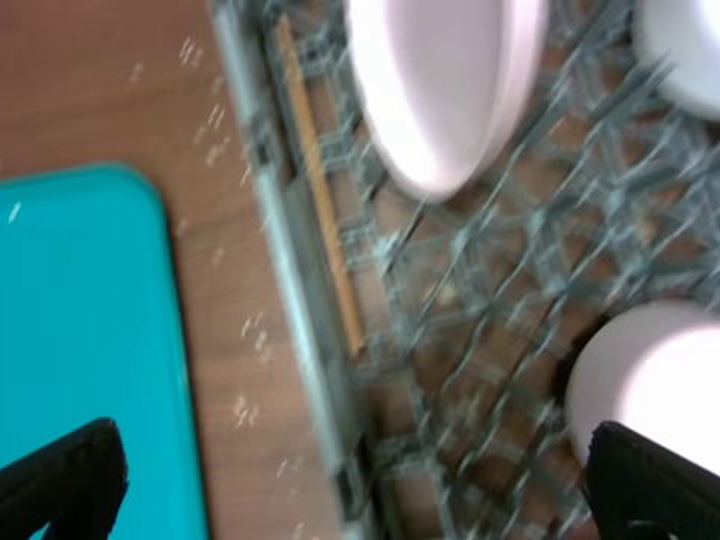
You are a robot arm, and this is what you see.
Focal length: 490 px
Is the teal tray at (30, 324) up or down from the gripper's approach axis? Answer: down
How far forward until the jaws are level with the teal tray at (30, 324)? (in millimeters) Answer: 251 mm
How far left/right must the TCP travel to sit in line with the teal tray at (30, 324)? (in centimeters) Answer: 25.4 cm left
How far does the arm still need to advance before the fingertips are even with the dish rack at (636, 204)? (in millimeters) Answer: 237 mm
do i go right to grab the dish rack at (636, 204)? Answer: yes
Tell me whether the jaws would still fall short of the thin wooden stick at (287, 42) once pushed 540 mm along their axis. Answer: no
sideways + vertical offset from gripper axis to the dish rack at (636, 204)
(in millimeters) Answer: 184 mm right; 23 mm down
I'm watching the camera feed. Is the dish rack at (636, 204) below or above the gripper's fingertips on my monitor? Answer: above
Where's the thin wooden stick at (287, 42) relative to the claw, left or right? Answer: left
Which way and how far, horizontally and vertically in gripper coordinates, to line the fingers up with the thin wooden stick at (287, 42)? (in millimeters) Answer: 50 mm left; 74 mm up
